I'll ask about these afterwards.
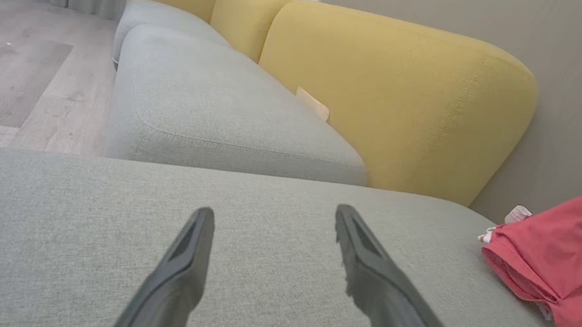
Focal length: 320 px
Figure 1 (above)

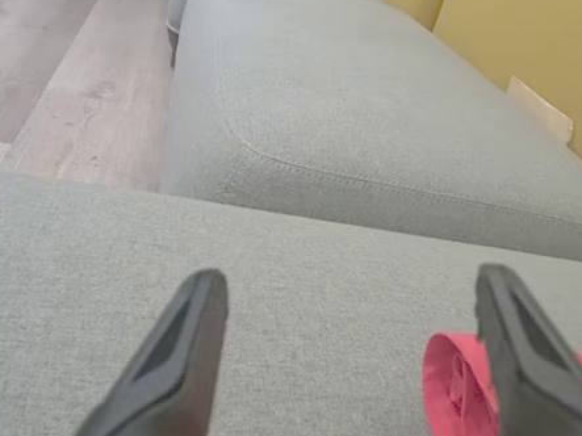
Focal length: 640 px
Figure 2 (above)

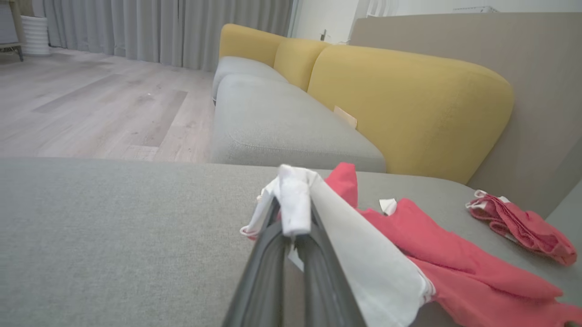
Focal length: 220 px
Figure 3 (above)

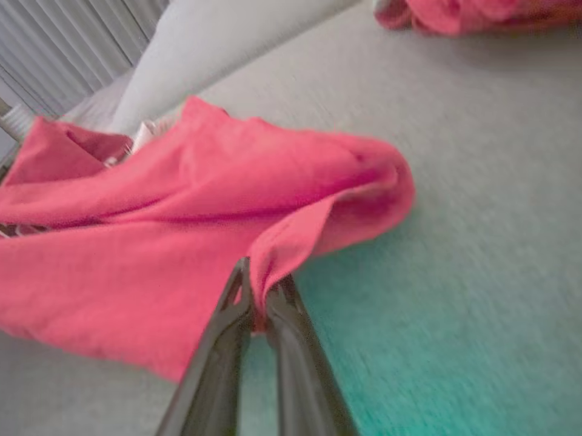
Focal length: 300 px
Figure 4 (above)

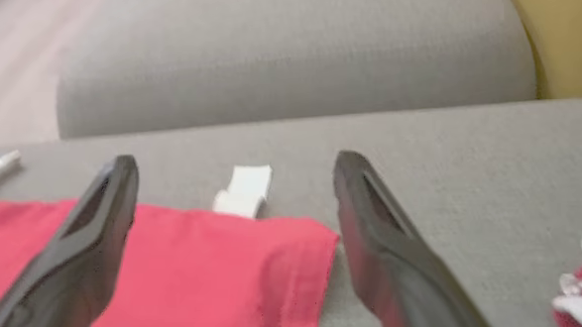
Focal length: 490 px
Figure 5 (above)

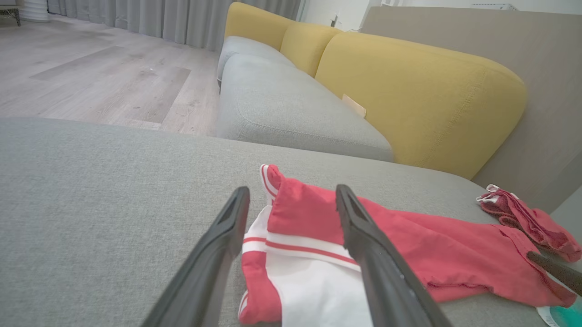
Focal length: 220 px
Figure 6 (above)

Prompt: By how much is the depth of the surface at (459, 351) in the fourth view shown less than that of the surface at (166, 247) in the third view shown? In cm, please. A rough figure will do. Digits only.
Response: 12

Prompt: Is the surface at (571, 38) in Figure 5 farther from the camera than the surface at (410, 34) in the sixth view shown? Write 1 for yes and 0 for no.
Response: 0

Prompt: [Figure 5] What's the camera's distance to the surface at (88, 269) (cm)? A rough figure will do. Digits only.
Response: 8

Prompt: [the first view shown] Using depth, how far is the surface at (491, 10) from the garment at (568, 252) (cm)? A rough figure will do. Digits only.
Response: 83

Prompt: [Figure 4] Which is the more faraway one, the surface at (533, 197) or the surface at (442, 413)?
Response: surface at (533, 197)

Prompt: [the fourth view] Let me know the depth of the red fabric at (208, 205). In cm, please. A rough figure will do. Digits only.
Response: 15

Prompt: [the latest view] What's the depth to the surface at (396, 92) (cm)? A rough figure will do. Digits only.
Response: 84

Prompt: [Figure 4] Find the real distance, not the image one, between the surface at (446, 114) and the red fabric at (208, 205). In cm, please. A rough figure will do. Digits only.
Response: 13

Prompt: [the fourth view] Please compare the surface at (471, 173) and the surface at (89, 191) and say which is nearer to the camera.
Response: surface at (471, 173)

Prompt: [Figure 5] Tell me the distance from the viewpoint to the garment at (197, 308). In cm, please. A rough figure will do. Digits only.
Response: 24

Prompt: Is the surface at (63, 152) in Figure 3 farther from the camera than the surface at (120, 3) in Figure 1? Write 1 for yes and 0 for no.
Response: 0

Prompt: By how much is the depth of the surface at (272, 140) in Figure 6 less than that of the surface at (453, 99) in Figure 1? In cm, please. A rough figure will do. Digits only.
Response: 10

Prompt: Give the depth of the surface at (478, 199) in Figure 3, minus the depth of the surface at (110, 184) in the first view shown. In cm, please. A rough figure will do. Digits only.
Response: 14

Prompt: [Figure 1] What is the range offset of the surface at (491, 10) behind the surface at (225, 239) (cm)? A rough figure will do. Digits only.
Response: 69

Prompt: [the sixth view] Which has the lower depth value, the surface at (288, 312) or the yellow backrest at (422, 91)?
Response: surface at (288, 312)

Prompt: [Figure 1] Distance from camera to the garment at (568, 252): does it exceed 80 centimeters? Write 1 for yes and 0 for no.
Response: 0

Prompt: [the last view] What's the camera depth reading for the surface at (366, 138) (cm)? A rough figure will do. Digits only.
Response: 71

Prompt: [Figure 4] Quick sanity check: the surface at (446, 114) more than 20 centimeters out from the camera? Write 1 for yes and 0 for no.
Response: 0

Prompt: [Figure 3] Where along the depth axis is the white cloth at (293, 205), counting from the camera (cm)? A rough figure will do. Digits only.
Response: 8

